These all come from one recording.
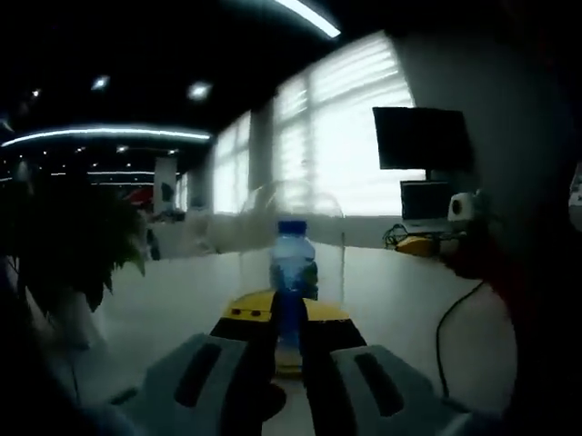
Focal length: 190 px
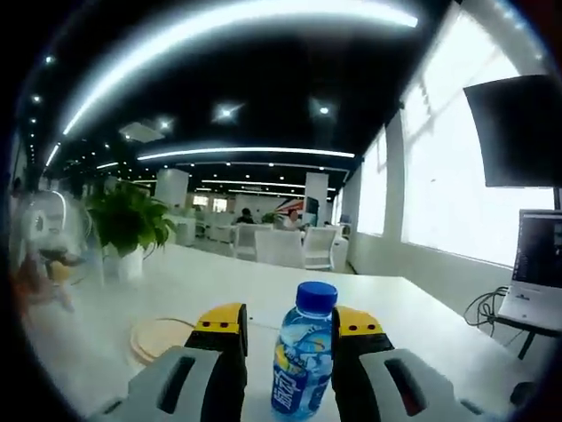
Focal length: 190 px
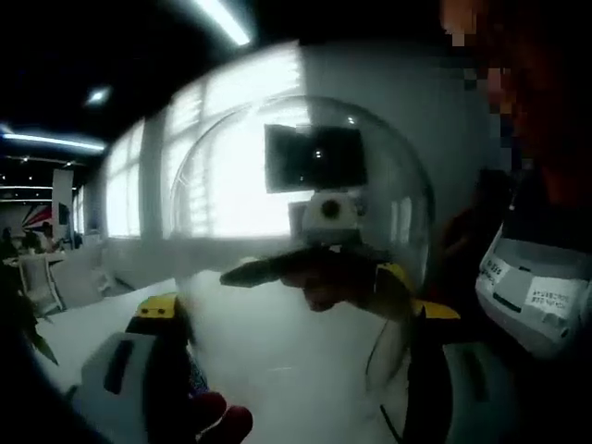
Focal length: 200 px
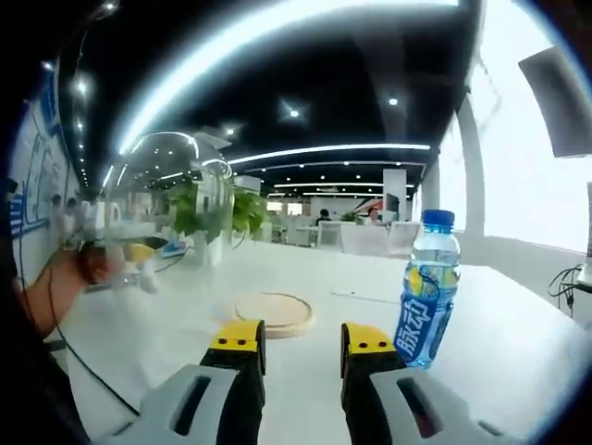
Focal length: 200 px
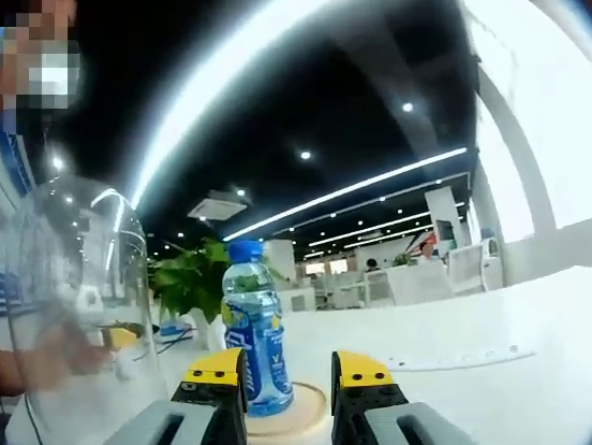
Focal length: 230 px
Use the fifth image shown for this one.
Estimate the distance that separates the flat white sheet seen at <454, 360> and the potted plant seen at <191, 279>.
Somewhere around 574 millimeters.
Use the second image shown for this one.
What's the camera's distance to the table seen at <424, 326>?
Approximately 338 millimeters.
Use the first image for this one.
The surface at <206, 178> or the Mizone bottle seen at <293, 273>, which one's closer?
The Mizone bottle seen at <293, 273> sits closer.
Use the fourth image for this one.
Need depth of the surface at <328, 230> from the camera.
The surface at <328, 230> sits about 2229 millimeters away.
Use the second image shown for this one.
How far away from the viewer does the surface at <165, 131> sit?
Roughly 3264 millimeters from the viewpoint.
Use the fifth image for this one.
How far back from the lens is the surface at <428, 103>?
2397 millimeters or so.
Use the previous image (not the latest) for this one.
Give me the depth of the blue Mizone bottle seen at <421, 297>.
167 millimeters.
